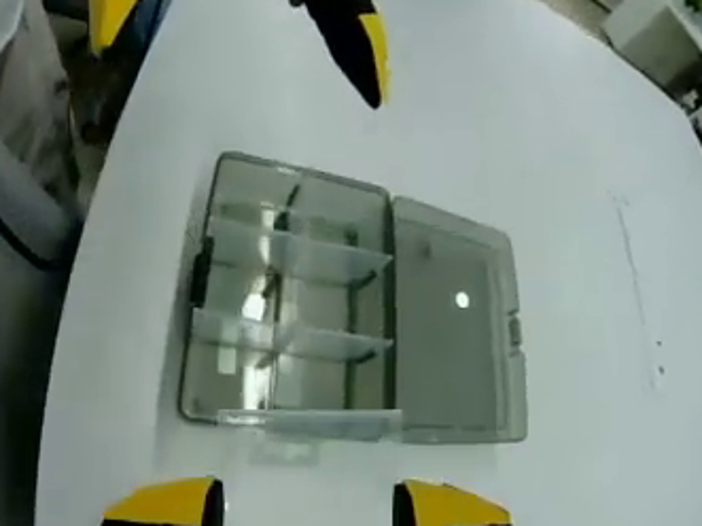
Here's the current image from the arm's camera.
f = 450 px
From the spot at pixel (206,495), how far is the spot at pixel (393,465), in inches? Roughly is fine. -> 8 in.
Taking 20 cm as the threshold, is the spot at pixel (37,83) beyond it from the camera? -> Yes.
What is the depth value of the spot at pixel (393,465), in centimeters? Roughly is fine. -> 27 cm.
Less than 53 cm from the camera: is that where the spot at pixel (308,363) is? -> Yes.
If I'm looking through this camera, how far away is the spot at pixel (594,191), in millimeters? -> 502 mm.
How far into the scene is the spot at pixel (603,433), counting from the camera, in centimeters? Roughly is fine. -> 36 cm.
